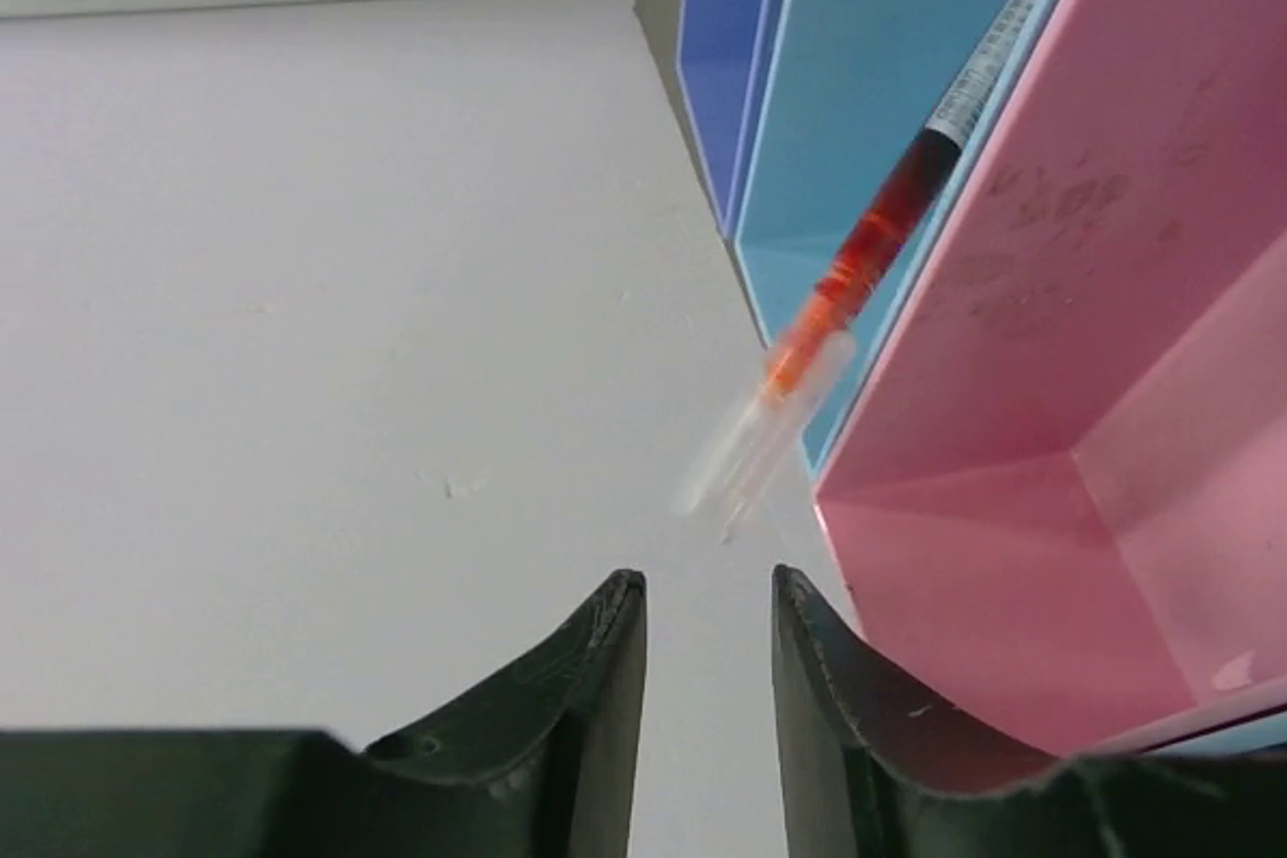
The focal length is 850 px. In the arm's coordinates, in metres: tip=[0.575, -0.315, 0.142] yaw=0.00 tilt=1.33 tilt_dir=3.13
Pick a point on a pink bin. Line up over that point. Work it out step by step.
Pink bin: pixel (1122, 292)
Going straight down, the gripper lands at: (1231, 483)
Error right in the image ≈ -0.021 m
Error up in the image ≈ 0.036 m
Image right, in the arm's axes = (cos(yaw), sin(yaw)) = (cos(0.00), sin(0.00)) = (1.000, 0.000)
Image up, in the arm's axes = (-sin(yaw), cos(yaw)) = (0.000, 1.000)
Move = error right × image right + error up × image up = -0.021 × (1.000, 0.000) + 0.036 × (0.000, 1.000) = (-0.021, 0.036) m
Target = tip + move = (0.575, -0.315) + (-0.021, 0.036) = (0.554, -0.279) m
Distance to move = √((-0.021)² + 0.036²) = 0.042 m
Lined up already (within 0.02 m)? 0.042 ≥ 0.02, so no
